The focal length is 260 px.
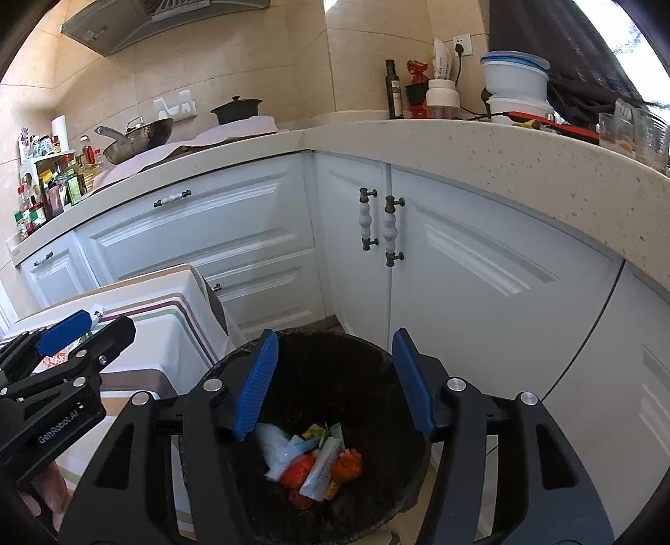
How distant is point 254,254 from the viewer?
78.1cm

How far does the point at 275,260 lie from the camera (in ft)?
2.684

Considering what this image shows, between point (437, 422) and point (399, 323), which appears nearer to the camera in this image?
point (437, 422)

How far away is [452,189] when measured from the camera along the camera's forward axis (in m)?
0.261

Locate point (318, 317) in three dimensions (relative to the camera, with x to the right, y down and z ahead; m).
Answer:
(-0.069, 0.184, 1.003)

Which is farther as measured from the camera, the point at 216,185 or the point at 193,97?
the point at 193,97

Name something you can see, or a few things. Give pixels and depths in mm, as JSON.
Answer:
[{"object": "white cabinets", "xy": [482, 268], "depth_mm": 256}, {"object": "trash", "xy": [312, 461], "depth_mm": 307}, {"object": "bin", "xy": [377, 377], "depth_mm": 304}]

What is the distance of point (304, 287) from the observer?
0.911 metres

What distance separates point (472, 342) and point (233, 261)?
698 mm

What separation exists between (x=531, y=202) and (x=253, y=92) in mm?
1254

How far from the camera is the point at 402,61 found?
66.9cm

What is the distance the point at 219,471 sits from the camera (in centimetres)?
4.2

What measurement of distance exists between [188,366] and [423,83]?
0.959 m

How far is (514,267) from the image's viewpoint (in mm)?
211

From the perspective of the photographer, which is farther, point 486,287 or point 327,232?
point 327,232

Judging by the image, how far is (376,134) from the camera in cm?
32.4

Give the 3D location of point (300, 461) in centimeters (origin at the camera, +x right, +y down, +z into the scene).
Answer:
(-5.2, 28.0, 30.2)

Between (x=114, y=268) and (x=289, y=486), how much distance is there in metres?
0.788
